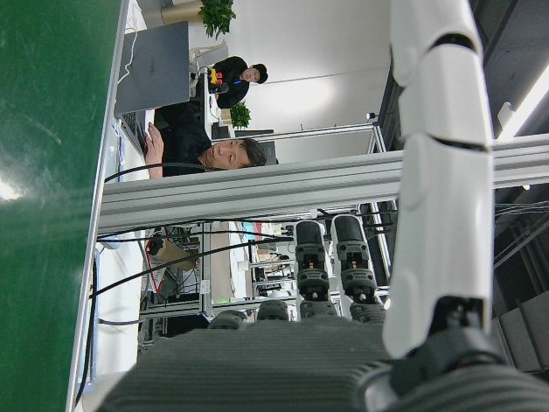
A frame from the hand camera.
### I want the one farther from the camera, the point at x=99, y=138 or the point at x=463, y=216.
Looks like the point at x=99, y=138.

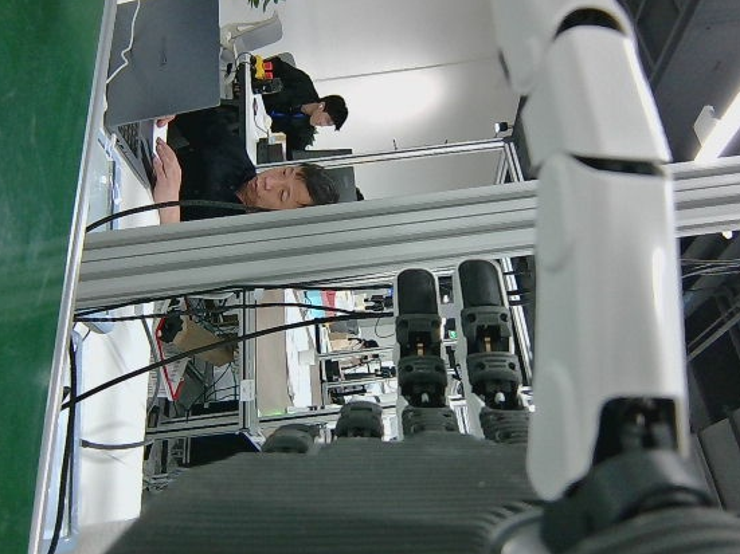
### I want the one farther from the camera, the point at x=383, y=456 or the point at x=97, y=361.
Looks like the point at x=97, y=361.

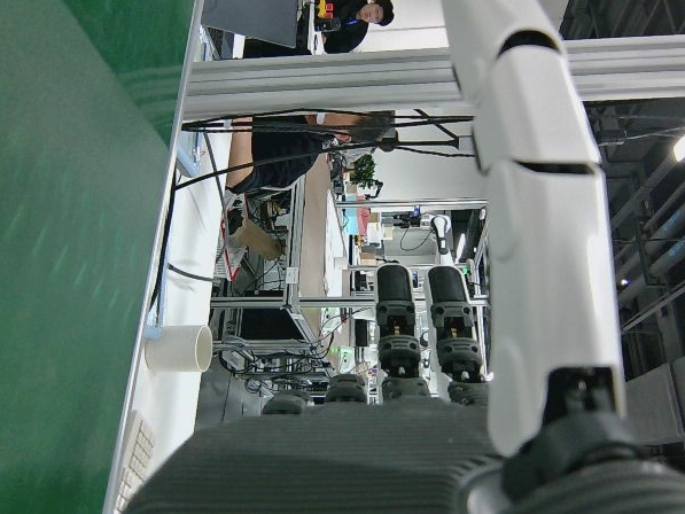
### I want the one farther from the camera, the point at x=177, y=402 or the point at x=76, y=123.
Looks like the point at x=177, y=402.

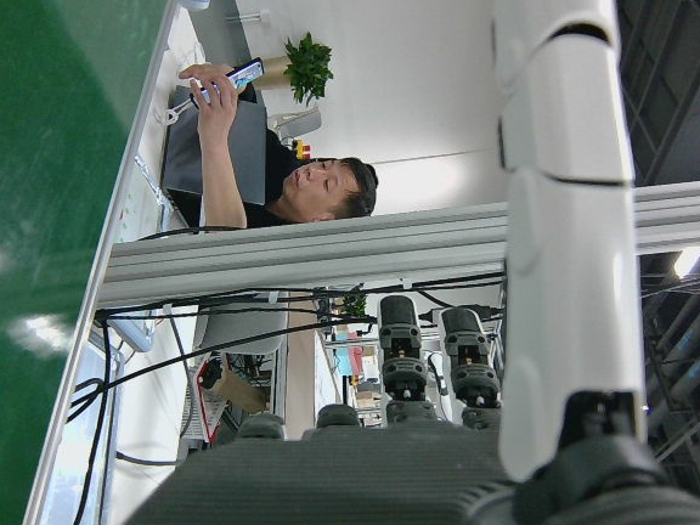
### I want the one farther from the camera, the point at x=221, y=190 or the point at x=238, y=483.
Looks like the point at x=221, y=190.

